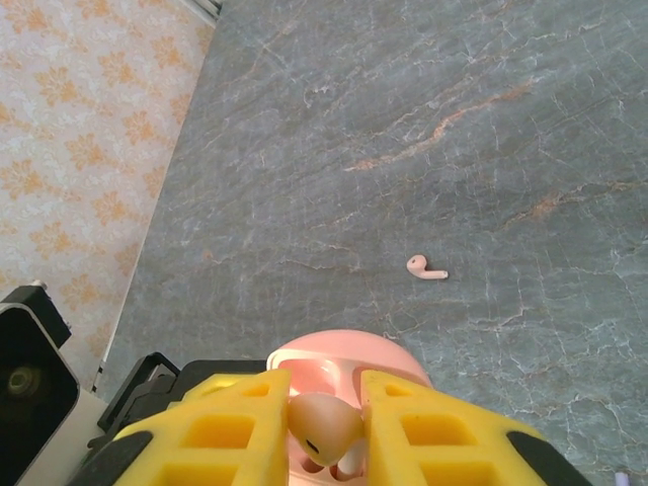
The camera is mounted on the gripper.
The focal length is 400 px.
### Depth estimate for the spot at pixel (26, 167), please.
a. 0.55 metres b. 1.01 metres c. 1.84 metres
a. 0.55 metres

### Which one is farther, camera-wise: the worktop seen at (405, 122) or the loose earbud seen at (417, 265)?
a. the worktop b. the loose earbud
a. the worktop

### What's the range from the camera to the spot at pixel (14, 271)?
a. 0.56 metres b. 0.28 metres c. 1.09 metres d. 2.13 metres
a. 0.56 metres

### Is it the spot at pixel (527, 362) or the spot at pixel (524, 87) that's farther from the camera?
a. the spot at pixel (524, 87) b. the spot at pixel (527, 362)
a. the spot at pixel (524, 87)

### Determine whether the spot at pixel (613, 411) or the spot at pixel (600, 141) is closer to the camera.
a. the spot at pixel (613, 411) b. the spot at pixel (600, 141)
a. the spot at pixel (613, 411)

